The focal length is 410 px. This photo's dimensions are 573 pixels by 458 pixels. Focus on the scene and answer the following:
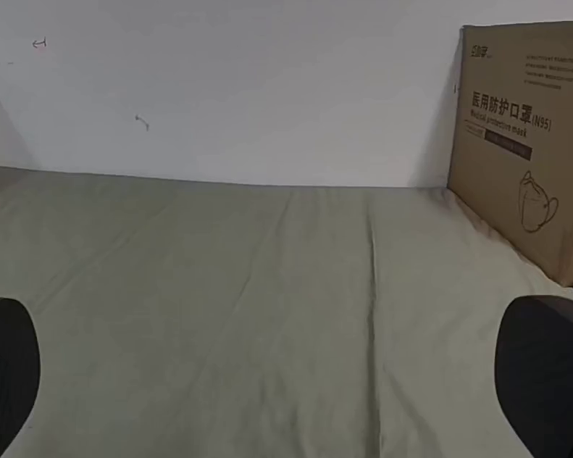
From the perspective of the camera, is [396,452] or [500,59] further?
[500,59]

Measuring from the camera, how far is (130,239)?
0.802m

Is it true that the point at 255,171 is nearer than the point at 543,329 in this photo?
No

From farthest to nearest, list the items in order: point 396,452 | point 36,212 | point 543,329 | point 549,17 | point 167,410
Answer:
point 549,17 > point 36,212 > point 167,410 > point 396,452 > point 543,329

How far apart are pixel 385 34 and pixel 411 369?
0.885 metres

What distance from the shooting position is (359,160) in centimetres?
117.8

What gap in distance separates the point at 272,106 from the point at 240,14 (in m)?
0.270

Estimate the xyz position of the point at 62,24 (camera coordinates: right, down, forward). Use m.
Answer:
(-0.647, -0.548, 0.951)

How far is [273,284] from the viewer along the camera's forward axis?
2.306ft

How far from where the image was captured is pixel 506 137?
2.903 ft

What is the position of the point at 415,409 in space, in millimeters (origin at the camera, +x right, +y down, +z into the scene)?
(150, 222, 461)

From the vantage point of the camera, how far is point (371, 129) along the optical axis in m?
1.141

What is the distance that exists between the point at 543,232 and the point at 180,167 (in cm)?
94.5

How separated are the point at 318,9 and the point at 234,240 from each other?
0.652 metres

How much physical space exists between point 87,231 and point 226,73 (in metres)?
0.560

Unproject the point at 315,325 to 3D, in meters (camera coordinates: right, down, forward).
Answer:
(0.043, 0.144, 0.610)

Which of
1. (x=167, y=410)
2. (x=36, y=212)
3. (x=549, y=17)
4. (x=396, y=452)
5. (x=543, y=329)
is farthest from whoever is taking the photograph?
(x=549, y=17)

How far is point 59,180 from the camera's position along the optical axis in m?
1.051

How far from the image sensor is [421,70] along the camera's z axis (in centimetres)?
107.7

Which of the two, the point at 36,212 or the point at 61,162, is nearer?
the point at 36,212

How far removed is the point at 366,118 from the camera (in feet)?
3.696

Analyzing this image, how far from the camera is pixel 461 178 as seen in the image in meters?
1.131

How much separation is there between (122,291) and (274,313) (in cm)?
24.0
